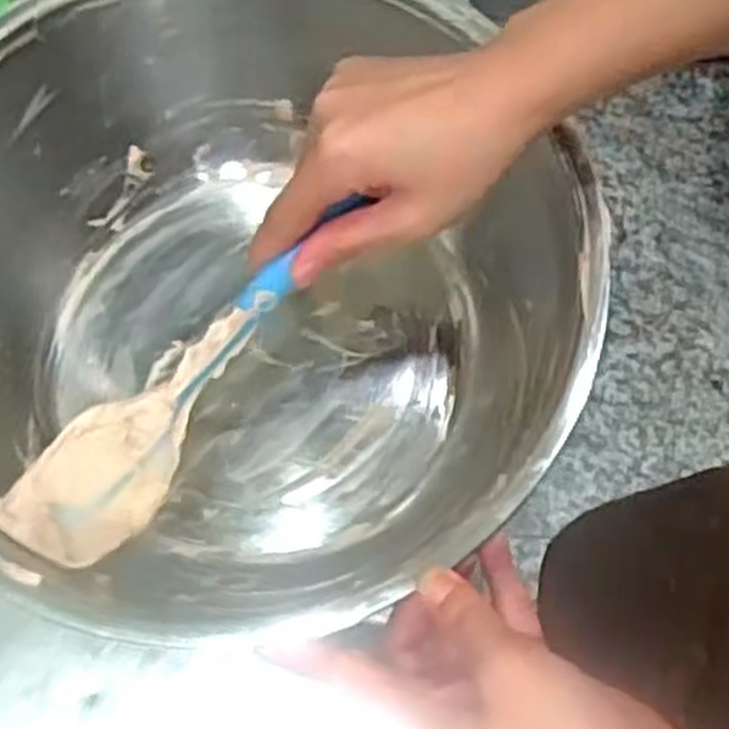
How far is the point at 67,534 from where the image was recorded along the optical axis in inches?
17.20

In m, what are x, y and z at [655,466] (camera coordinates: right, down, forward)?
(0.407, 0.143, 1.340)

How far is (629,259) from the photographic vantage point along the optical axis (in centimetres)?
144.6

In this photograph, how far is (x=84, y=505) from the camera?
1.424ft

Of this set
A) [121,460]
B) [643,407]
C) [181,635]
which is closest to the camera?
[181,635]

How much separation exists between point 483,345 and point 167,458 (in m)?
0.19

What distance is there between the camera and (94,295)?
57.5cm

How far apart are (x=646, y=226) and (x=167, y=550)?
1.14 metres

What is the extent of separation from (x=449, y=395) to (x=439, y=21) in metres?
0.20

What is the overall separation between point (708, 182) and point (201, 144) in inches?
43.71

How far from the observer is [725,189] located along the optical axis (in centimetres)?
148.1

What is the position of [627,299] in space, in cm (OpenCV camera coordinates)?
(38.9, -9.6, 142.3)

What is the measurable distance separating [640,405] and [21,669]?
1038 mm

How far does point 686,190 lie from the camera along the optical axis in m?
1.49

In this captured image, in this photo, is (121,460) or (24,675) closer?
(121,460)

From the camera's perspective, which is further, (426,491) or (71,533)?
(426,491)

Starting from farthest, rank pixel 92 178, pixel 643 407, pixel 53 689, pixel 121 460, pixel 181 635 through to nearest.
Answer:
pixel 643 407
pixel 92 178
pixel 53 689
pixel 121 460
pixel 181 635

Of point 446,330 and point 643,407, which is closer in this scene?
point 446,330

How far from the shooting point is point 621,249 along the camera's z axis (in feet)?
4.77

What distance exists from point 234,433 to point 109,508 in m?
0.12

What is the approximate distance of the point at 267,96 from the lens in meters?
0.56

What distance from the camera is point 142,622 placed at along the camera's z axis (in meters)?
0.39

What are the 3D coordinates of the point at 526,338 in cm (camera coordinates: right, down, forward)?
(8.4, -1.3, 50.0)
